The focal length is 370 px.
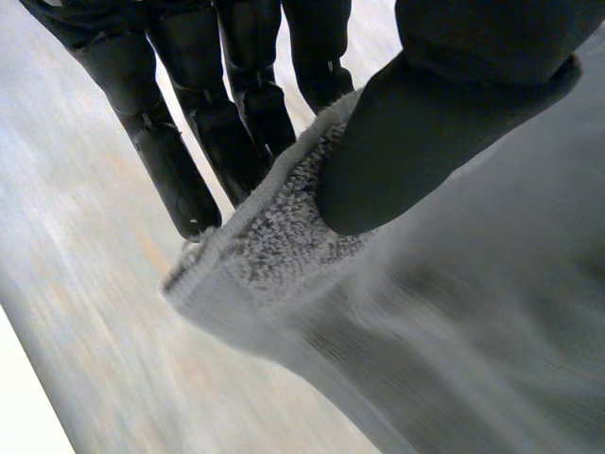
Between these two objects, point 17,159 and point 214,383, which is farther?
point 17,159

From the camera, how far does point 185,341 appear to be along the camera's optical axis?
0.533 metres

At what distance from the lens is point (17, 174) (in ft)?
2.017

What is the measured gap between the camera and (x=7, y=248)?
57.7 cm

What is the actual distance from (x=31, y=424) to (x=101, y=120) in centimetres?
47.5

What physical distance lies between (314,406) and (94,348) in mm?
325

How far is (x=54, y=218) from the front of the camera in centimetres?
59.4

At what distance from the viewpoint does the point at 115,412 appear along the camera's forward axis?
50.4 centimetres

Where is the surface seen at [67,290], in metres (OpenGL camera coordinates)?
(-0.357, -0.092, -0.557)

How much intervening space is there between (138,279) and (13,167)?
0.990ft

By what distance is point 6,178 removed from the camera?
0.613 meters

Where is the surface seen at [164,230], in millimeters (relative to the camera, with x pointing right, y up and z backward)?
(-220, 0, -586)

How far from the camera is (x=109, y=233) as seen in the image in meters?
0.586

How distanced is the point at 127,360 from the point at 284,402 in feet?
0.758

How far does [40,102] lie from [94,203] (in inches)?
9.11

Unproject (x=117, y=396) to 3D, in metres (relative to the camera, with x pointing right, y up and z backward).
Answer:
(-0.258, -0.231, -0.511)

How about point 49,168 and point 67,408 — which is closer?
point 67,408

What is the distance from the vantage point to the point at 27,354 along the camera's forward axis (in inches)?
20.76

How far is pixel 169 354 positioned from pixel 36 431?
7.09 inches

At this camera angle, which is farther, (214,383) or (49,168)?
(49,168)

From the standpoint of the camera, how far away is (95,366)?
0.523m
